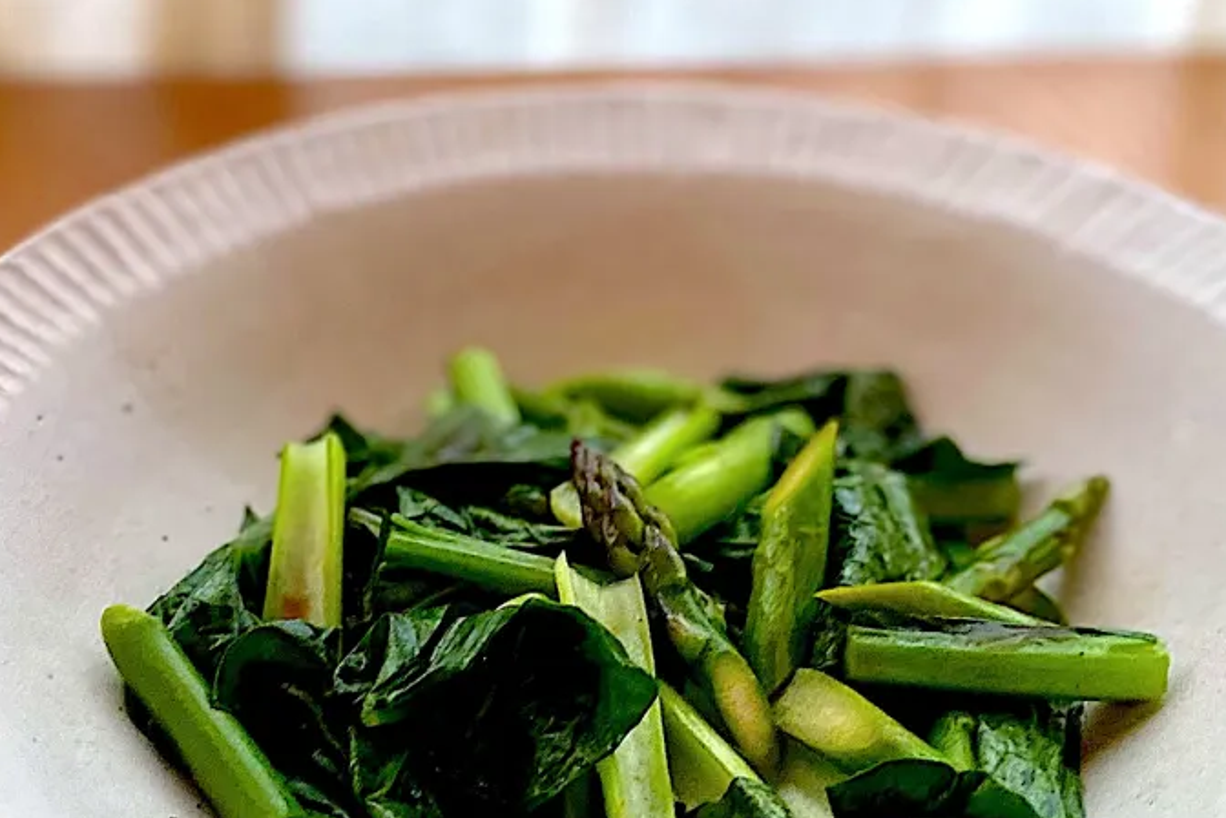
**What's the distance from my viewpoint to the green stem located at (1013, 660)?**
35.2 cm.

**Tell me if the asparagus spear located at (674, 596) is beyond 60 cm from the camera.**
Nope.

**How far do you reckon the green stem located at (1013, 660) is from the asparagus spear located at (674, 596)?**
4.6 cm.

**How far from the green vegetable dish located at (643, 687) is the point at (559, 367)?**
11.8 cm.

